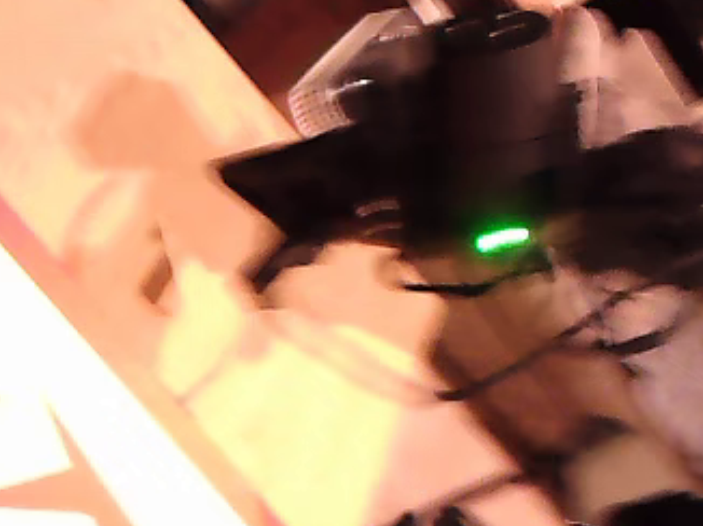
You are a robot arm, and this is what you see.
Q1. Depth of the point at 210,477 from the viewer in metres?
A1. 0.344 metres

Q2. Depth of the point at 195,113 from the viewer in metres?
A2. 0.638 metres

Q3. Depth of the point at 37,85 from the viewer in metres?
A3. 0.548 metres

Q4. Depth of the point at 516,195 from the viewer in metres?
A4. 0.429 metres

Q5. Depth of the point at 343,490 from the viewer in metres?
A5. 0.558 metres

Q6. Depth of the point at 566,76 from the viewer in metres?
A6. 0.403 metres

